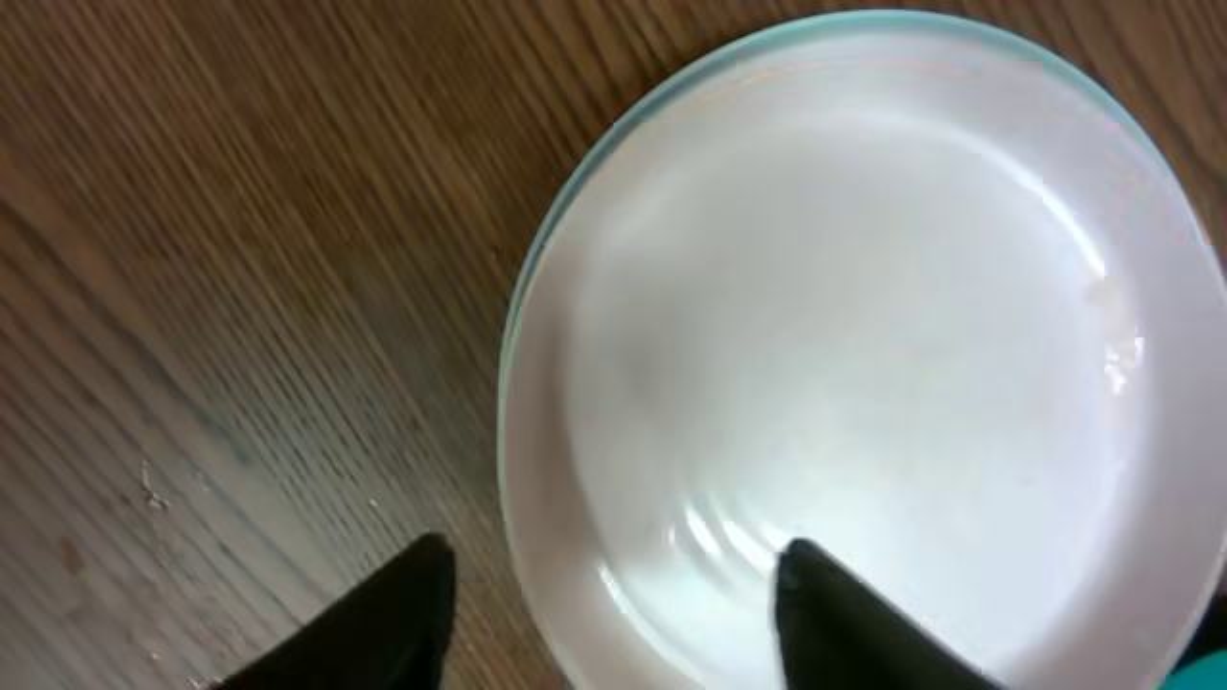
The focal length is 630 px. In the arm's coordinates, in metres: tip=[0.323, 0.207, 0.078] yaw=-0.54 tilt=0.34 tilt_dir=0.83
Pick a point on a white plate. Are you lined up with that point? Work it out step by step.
White plate: at (865, 328)
Spot straight below the gripper: (592, 431)
Gap right in the picture ~ 0.079 m
Gap up in the picture ~ 0.029 m
Picture right, in the arm's axes = (cos(yaw), sin(yaw)) = (cos(-0.54), sin(-0.54)) = (0.858, -0.514)
Picture up, in the arm's axes = (-sin(yaw), cos(yaw)) = (0.514, 0.858)
Move = gap right * picture right + gap up * picture up = 0.079 * (0.858, -0.514) + 0.029 * (0.514, 0.858) = (0.083, -0.016) m
Target = tip + move = (0.323, 0.207) + (0.083, -0.016) = (0.406, 0.191) m
Length of the move = sqrt(0.083**2 + (-0.016)**2) = 0.085 m
Lined up (within 0.02 m)? 0.085 >= 0.02, so no
